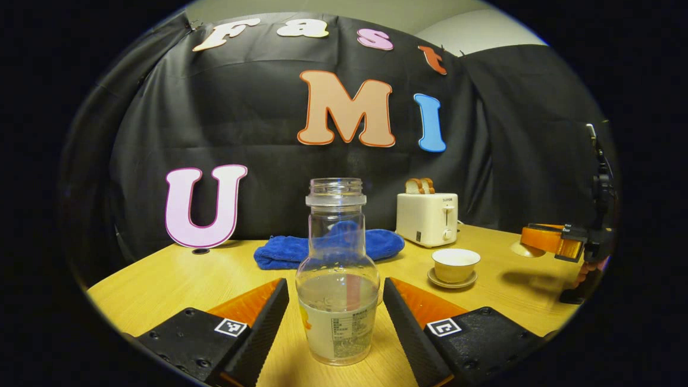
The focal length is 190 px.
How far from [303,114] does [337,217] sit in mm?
582

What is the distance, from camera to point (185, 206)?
467mm

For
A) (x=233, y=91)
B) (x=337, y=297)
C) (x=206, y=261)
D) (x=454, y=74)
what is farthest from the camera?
(x=454, y=74)

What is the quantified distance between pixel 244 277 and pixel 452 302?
0.378 metres

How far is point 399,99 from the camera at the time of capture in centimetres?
67.9

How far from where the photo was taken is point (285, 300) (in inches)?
4.84

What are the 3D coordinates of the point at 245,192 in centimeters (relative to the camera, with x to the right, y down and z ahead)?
(-32.8, -0.7, 57.6)

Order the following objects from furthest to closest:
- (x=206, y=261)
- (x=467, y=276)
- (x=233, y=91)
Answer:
(x=233, y=91)
(x=206, y=261)
(x=467, y=276)

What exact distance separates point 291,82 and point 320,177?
1.326 feet

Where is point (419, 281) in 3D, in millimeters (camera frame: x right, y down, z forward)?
(142, 184, 302)

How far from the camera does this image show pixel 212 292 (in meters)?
0.227

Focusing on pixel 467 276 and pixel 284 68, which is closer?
pixel 467 276

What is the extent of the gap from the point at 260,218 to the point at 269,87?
52.2 centimetres

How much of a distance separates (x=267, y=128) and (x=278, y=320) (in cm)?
61.1

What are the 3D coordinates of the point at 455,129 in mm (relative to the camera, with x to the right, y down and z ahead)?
(546, -357, 771)

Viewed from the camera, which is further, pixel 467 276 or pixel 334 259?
pixel 467 276

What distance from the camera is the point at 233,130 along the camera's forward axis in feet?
1.747

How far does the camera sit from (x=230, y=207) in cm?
52.4

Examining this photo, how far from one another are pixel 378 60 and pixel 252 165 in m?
0.727

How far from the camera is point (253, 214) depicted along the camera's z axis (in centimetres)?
59.2

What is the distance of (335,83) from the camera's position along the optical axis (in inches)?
22.33

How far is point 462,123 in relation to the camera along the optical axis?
2.543 ft

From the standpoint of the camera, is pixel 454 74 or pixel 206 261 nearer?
pixel 206 261
